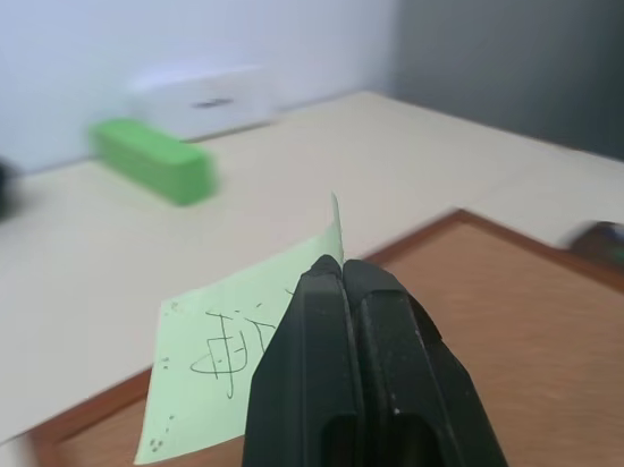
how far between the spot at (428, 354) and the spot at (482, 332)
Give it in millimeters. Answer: 255
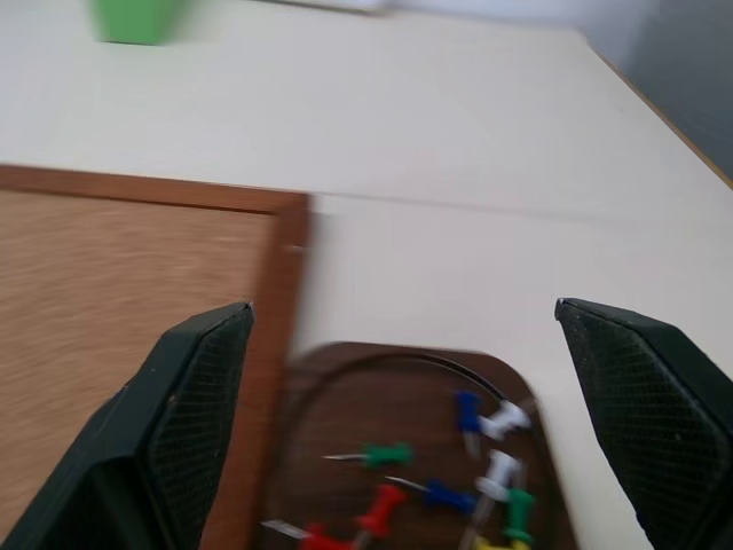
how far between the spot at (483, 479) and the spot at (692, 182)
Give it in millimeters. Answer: 275
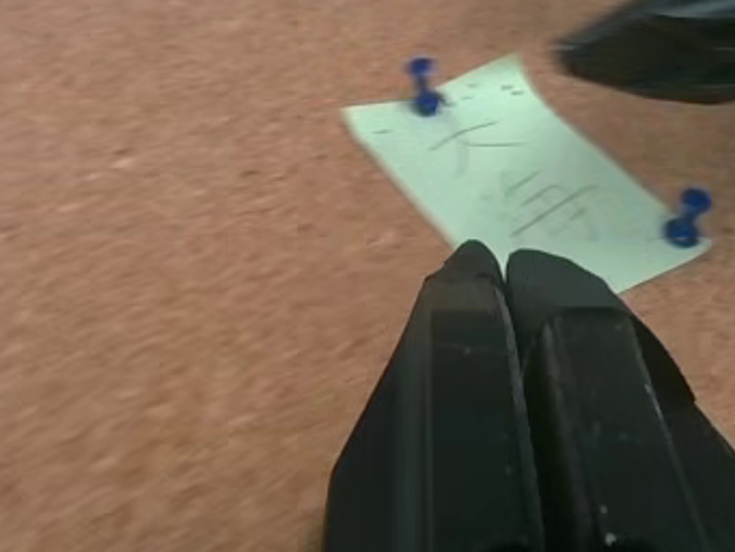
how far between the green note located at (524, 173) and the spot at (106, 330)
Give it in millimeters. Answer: 94
